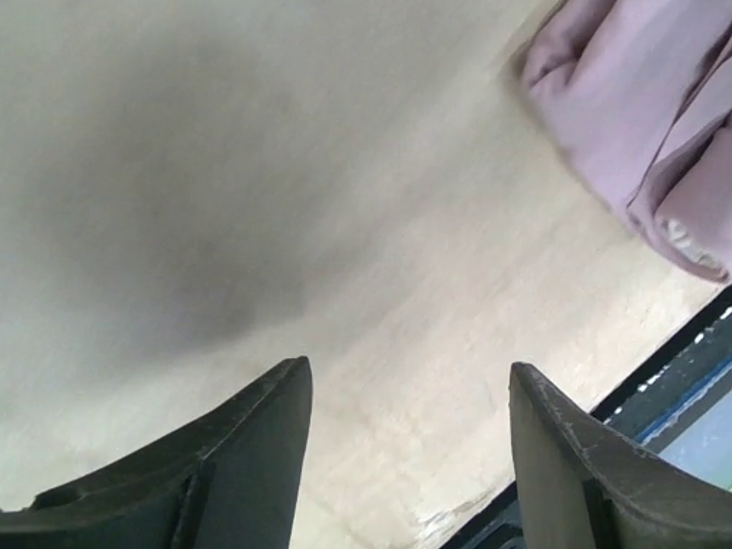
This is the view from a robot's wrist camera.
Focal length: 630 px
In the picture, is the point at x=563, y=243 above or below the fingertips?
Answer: Above.
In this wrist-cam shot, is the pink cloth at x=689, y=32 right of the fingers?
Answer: Yes.
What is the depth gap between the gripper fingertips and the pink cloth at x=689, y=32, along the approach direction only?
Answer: 8.2 cm forward.
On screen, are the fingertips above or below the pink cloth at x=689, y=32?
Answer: Below.
